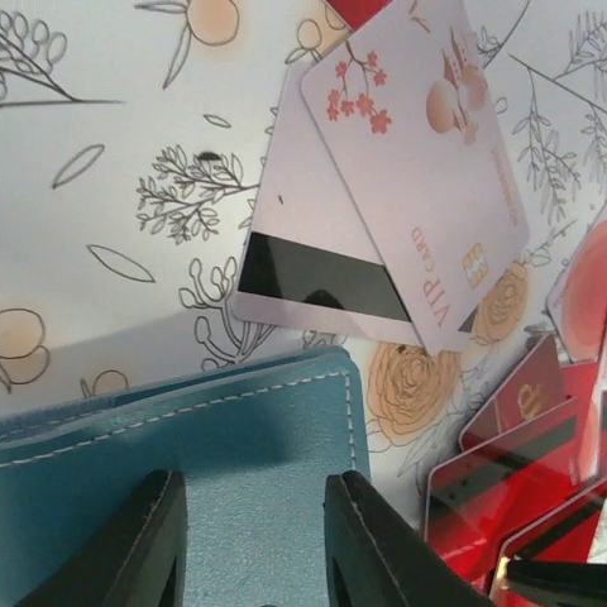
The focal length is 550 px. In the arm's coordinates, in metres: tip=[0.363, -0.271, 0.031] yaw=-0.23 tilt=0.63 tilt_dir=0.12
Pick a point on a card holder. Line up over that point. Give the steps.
Card holder: at (253, 424)
Spot straight below the gripper: (225, 474)
Error right in the image ≈ 0.006 m
Error up in the image ≈ 0.009 m
Image right, in the arm's axes = (cos(yaw), sin(yaw)) = (cos(-0.23), sin(-0.23)) = (0.974, -0.228)
Image up, in the arm's axes = (-sin(yaw), cos(yaw)) = (0.228, 0.974)
Move = error right × image right + error up × image up = 0.006 × (0.974, -0.228) + 0.009 × (0.228, 0.974) = (0.008, 0.007) m
Goal = tip + move = (0.363, -0.271) + (0.008, 0.007) = (0.371, -0.264) m
Length of the move = √(0.008² + 0.007²) = 0.011 m
Lined up before the move (within 0.02 m)? 0.011 < 0.02, so yes
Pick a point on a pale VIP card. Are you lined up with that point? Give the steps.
Pale VIP card: at (395, 91)
Spot straight below the gripper: (225, 474)
Error right in the image ≈ 0.056 m
Error up in the image ≈ 0.074 m
Image right, in the arm's axes = (cos(yaw), sin(yaw)) = (cos(-0.23), sin(-0.23)) = (0.974, -0.228)
Image up, in the arm's axes = (-sin(yaw), cos(yaw)) = (0.228, 0.974)
Move = error right × image right + error up × image up = 0.056 × (0.974, -0.228) + 0.074 × (0.228, 0.974) = (0.071, 0.059) m
Goal = tip + move = (0.363, -0.271) + (0.071, 0.059) = (0.434, -0.212) m
Length of the move = √(0.071² + 0.059²) = 0.092 m
Lined up (within 0.02 m)? 0.092 ≥ 0.02, so no
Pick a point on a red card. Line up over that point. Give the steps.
Red card: at (529, 395)
Spot straight below the gripper: (225, 474)
Error right in the image ≈ 0.128 m
Error up in the image ≈ -0.020 m, ignoring height (the point only appears above the landing spot because of the viewpoint)
Image right, in the arm's axes = (cos(yaw), sin(yaw)) = (cos(-0.23), sin(-0.23)) = (0.974, -0.228)
Image up, in the arm's axes = (-sin(yaw), cos(yaw)) = (0.228, 0.974)
Move = error right × image right + error up × image up = 0.128 × (0.974, -0.228) + (-0.020) × (0.228, 0.974) = (0.120, -0.049) m
Goal = tip + move = (0.363, -0.271) + (0.120, -0.049) = (0.483, -0.320) m
Length of the move = √(0.120² + (-0.049)²) = 0.130 m
Lined up before the move (within 0.02 m)? 0.130 ≥ 0.02, so no
